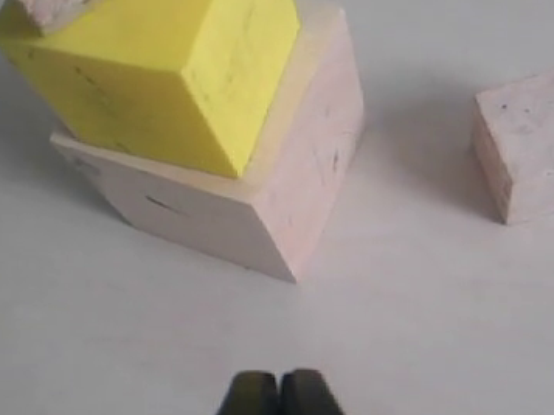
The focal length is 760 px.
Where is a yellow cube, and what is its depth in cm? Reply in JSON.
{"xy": [166, 73], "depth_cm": 18.9}
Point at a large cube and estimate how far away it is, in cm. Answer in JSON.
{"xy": [259, 221], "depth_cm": 25.1}
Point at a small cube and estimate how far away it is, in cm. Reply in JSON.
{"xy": [548, 143], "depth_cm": 26.5}
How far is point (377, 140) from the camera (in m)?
0.325
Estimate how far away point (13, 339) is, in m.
0.327
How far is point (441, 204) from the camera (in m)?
0.307
